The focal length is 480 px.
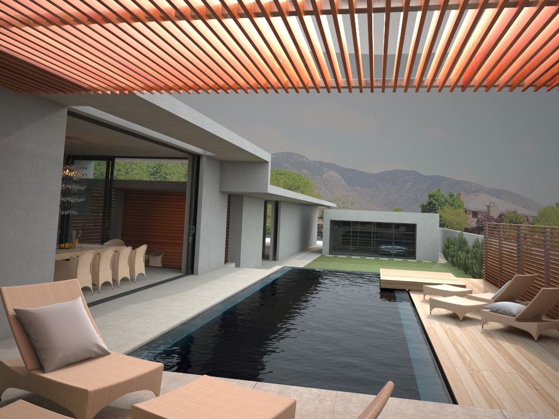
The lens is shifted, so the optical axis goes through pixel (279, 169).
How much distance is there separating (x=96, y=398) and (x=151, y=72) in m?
2.88

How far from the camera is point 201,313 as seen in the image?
8328 millimetres

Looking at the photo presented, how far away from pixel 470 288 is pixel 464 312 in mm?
4555

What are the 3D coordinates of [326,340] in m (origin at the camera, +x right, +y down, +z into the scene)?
(0.67, 2.46, 6.90)

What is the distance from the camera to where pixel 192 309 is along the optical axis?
28.3 ft

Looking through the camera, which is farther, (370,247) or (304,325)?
(370,247)

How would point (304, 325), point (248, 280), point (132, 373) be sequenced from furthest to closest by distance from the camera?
point (248, 280)
point (304, 325)
point (132, 373)

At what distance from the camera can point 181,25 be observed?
344 cm

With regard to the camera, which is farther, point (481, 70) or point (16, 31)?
point (481, 70)

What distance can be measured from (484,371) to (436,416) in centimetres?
250

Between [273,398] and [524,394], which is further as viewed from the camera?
[524,394]

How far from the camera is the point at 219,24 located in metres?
3.58

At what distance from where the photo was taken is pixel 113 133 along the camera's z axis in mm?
9995

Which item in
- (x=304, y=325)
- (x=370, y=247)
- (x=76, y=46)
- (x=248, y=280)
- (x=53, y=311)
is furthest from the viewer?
(x=370, y=247)

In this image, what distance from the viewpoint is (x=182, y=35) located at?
3733 millimetres

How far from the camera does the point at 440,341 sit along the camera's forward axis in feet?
23.2

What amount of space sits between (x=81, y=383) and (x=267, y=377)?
8.06 feet

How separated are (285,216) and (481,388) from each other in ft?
66.3

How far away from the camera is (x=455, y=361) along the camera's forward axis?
6.14 m

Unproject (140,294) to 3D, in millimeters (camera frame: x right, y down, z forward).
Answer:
(-2819, 2555, 9787)

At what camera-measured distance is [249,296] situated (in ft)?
33.4

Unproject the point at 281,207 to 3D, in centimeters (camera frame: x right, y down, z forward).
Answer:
(12, 192, 2438)

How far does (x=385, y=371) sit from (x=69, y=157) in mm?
12421
